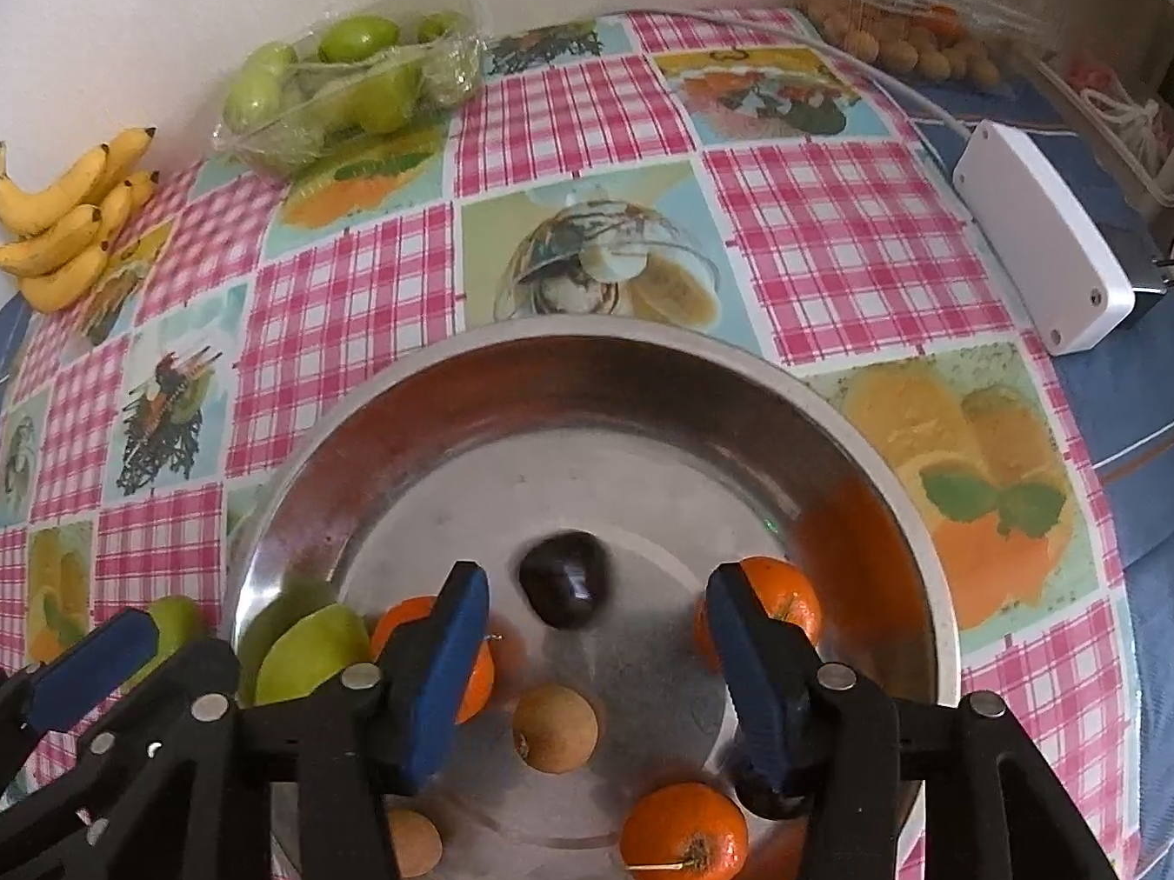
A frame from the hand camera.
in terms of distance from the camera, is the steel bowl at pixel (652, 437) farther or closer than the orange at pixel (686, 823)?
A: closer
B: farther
B
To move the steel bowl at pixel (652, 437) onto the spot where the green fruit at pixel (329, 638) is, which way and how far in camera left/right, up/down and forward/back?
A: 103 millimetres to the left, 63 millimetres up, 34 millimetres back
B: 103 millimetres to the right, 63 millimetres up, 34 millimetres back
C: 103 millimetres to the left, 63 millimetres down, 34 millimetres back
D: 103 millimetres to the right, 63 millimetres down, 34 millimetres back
C
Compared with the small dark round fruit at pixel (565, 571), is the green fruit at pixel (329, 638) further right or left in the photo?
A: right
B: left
B
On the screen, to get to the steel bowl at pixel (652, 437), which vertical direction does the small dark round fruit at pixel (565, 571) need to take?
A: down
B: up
B
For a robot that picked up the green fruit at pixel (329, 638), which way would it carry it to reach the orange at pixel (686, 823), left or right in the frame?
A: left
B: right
B
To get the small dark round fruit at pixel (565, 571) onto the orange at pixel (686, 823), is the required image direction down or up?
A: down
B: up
A
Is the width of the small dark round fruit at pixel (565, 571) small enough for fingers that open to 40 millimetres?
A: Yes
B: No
A
